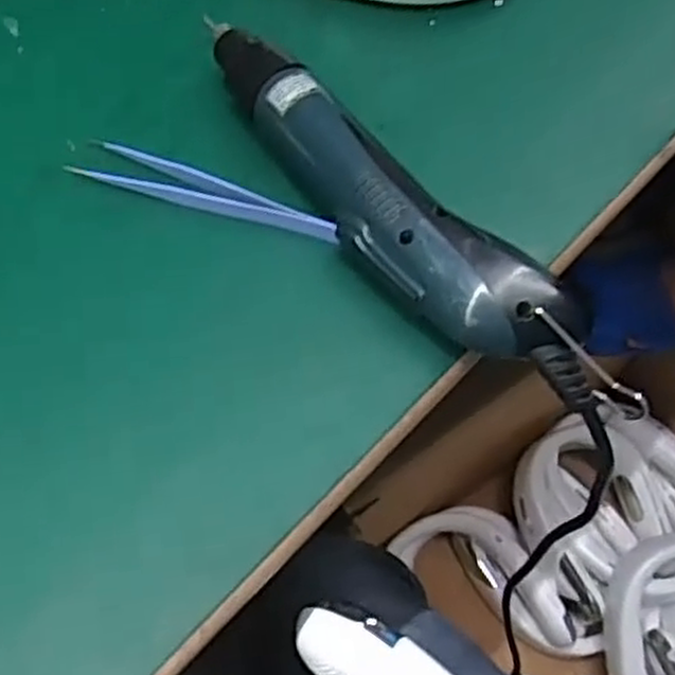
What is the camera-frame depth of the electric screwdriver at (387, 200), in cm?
34.0
